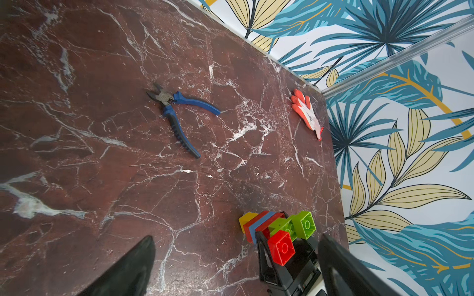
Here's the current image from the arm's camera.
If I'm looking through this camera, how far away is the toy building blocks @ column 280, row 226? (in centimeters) 29.5 cm
